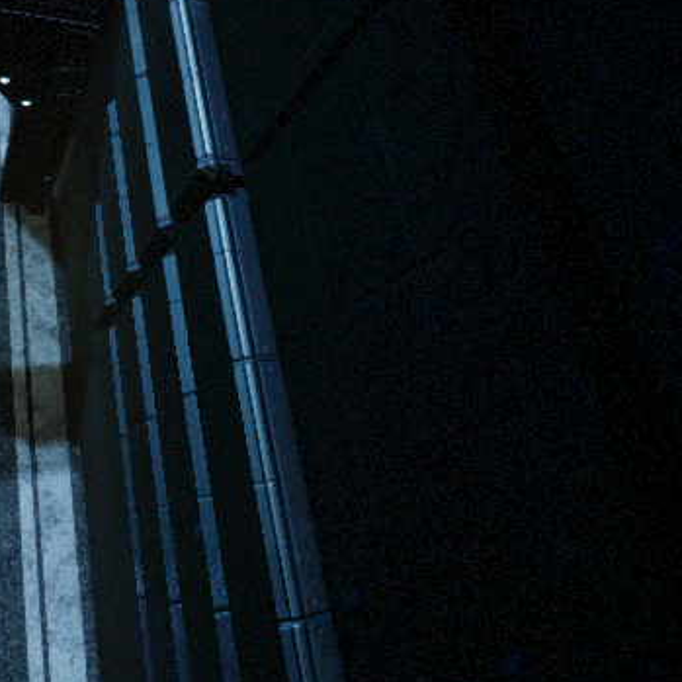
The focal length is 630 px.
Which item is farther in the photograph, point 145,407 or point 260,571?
point 145,407

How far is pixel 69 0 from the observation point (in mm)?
5587

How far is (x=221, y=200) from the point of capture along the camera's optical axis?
4.20 m

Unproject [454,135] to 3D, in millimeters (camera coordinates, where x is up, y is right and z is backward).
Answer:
(861, 454, -2649)

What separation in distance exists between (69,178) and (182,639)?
22.0ft

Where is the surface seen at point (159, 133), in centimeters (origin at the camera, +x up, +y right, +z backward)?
(173, -151, -490)

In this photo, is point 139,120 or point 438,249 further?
point 139,120

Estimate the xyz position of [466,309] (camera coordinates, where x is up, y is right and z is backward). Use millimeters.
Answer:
(141, 486, -2673)

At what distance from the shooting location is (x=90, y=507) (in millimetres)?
8229

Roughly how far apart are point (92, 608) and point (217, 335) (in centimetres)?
605

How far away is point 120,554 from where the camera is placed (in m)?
6.33

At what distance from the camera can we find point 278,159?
3788mm

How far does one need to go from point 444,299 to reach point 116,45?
495 centimetres

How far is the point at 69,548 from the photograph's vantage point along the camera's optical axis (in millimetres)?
8312

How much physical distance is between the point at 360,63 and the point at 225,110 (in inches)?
66.7

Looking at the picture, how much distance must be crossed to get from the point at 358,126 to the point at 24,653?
7.91 m

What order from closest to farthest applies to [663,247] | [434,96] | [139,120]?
1. [663,247]
2. [434,96]
3. [139,120]

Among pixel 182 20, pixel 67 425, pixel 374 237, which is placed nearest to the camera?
pixel 374 237

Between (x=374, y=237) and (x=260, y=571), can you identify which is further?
(x=260, y=571)

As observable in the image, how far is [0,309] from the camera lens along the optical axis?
8608mm

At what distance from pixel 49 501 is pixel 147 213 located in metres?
5.12

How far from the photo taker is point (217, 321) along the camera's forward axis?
4.13m

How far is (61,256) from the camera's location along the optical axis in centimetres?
936
